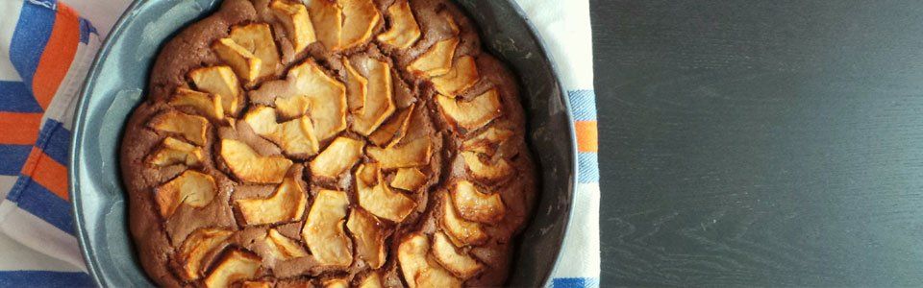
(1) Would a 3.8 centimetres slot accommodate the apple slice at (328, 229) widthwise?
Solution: yep
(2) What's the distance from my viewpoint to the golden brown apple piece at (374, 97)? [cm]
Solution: 58.7
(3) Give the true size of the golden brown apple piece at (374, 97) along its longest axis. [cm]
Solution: 4.1
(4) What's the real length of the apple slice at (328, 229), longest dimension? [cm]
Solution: 4.0
